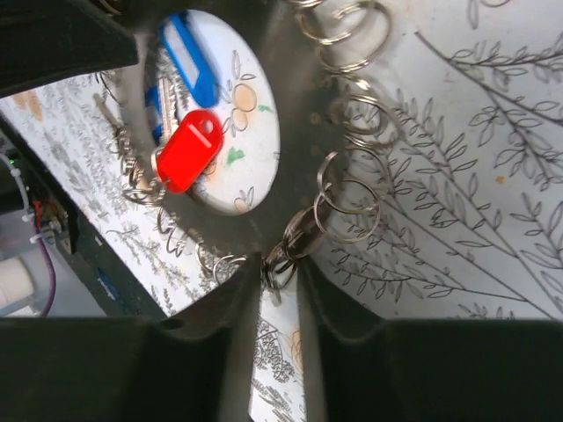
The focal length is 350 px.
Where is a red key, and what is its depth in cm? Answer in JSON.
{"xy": [196, 142], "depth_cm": 16.2}
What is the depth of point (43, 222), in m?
0.395
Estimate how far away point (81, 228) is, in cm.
34.5
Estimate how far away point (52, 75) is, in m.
0.136
